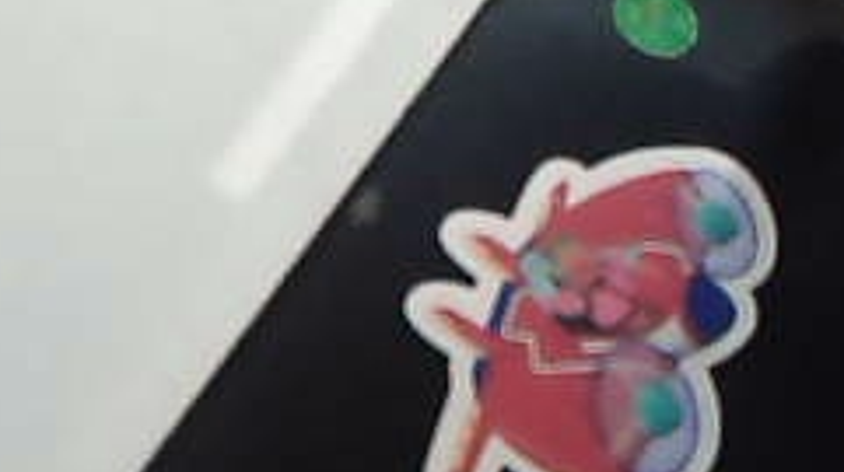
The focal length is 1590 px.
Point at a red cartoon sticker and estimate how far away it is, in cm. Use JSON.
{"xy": [593, 323], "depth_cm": 15.6}
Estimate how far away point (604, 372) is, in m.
0.154
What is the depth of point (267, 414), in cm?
14.1
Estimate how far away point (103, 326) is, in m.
0.168
